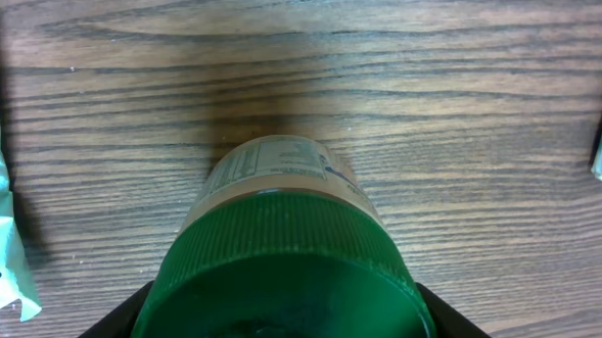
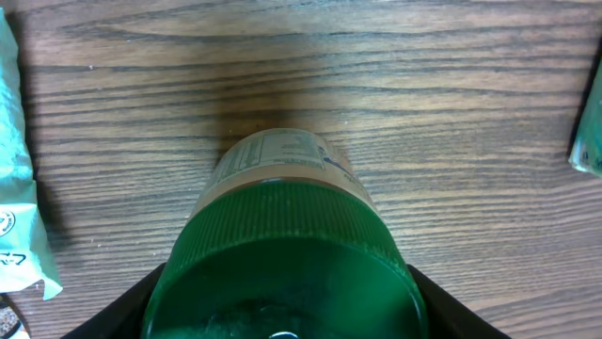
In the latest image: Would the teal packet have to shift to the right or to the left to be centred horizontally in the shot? right
